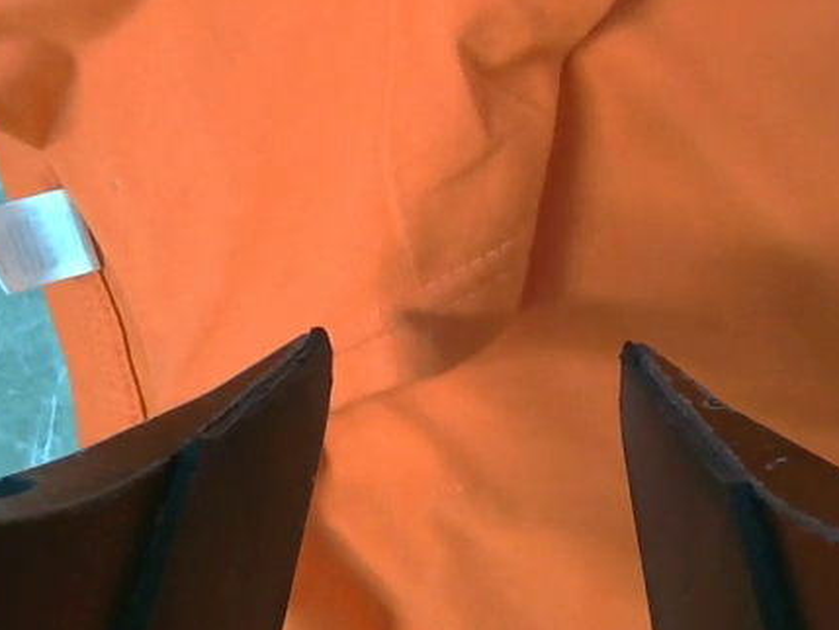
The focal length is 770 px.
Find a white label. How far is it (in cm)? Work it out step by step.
Location: (34, 241)
Endpoints: (22, 200), (44, 283)
Apparent span = √((44 - 22)² + (283 - 200)²) = 86 px
Real span ≈ 2.5 cm
Depth = focal length × real span / apparent span = 770 × 2.5 / 86 = 22.4 cm
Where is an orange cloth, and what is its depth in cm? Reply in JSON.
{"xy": [487, 85], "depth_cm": 14.9}
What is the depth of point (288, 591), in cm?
12.3
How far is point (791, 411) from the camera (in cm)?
16.5
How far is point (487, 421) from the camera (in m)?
0.194
